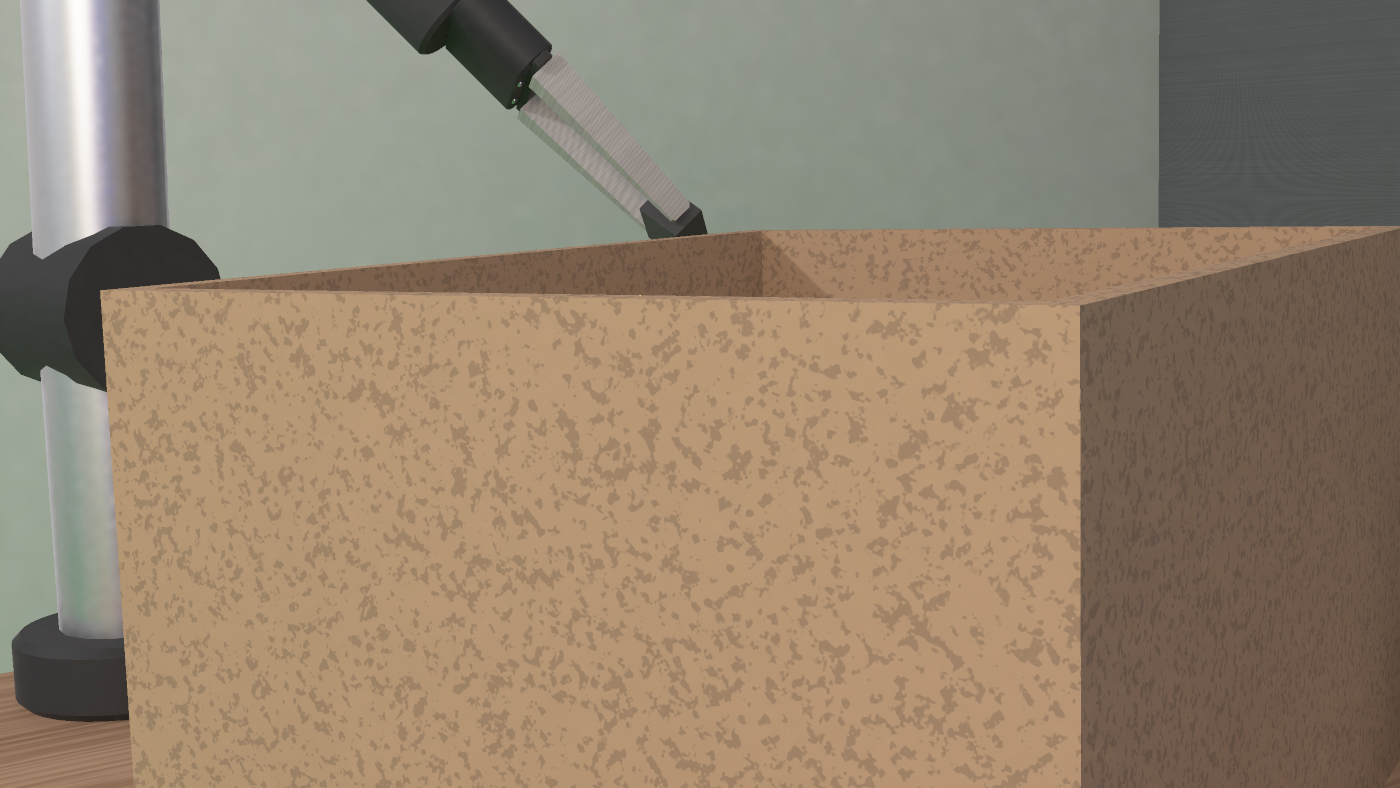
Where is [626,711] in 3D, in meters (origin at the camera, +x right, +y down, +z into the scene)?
(-0.019, 0.080, 0.464)

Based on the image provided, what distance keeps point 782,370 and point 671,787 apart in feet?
0.37

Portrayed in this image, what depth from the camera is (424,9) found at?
3.608ft

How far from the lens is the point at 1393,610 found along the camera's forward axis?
2.401 ft

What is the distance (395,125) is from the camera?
3.42m

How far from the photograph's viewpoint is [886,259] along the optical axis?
83.9 centimetres

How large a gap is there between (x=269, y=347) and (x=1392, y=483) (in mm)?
445

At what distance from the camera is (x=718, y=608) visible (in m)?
0.45

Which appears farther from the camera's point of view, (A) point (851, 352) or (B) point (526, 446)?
(B) point (526, 446)

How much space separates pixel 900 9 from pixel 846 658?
3.72m

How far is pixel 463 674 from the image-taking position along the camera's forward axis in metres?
0.49

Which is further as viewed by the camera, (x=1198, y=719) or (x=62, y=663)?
(x=62, y=663)

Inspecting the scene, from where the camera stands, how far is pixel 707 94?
3776 millimetres

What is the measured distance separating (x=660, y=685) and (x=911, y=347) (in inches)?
4.37

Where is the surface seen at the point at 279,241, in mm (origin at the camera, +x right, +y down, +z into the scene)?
(-761, -276, 3322)

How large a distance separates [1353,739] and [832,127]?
3.35m

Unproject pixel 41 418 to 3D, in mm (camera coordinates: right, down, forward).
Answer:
(-1122, 42, 3128)

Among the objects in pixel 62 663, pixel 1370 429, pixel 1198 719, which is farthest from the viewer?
pixel 62 663

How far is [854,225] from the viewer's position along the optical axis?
13.145ft

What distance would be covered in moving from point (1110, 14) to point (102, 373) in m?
3.83

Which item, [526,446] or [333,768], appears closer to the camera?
[526,446]

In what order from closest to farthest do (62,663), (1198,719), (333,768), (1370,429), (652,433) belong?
1. (652,433)
2. (1198,719)
3. (333,768)
4. (1370,429)
5. (62,663)

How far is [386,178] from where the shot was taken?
3420 mm
